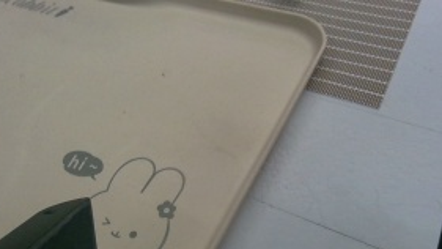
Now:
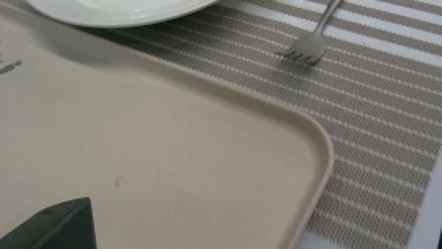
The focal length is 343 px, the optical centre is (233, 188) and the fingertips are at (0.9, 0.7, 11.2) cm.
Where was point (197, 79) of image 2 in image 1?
[217, 3]
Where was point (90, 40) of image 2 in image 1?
out of view
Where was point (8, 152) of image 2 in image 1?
[74, 63]
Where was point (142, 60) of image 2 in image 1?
out of view
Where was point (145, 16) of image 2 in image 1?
out of view
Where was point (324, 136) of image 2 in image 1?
[318, 27]
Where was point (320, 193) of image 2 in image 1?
[313, 67]
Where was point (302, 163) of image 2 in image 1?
[302, 50]
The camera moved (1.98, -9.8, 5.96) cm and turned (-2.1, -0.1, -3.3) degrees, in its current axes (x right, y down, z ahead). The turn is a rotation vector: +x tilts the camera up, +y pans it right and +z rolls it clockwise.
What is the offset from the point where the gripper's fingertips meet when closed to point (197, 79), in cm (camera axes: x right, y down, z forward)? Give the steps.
Same point in image 1: (217, 3)
Lens distortion: small
Corrected for the turn = (217, 3) rotated by (2.1, 0.1, 3.3) degrees = (229, -14)
Shift in y = -14 − 79 = -93 px
Pixels from centre = -14 − 188 = -202 px
Depth = (focal length × move down − pixels from centre × move ahead) ÷ shift = (343 × (-9.8) − (-202) × 5.96) ÷ (-93) = (-3361.4 − (-1203.92)) ÷ (-93) = -2157.48 ÷ (-93) = 23.2 cm
Right of the camera = (x − centre x) × depth ÷ focal length = (197 − 233) × 23.2 ÷ 343 = -2.4 cm
Down from the camera = (y − centre y) × depth ÷ focal length = (79 − 188) × 23.2 ÷ 343 = -7.4 cm
From the fingertips = (right, down, depth) − fingertips = (-2.4, -7.4, 23.2) − (0.9, 0.7, 11.2) = (-3.3, -8.1, 12.0) cm
Between the fingers? no
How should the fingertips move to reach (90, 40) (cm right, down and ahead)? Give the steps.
Same point in image 1: out of view, so can't triangulate
Estimated depth ≈ 25.8 cm
Right of the camera ≈ -10.9 cm
Down from the camera ≈ -11.2 cm
From the fingertips = (right, down, depth) − fingertips = (-10.9, -11.2, 25.8) − (0.9, 0.7, 11.2) = (-11.8, -11.9, 14.6) cm
Between the fingers? no
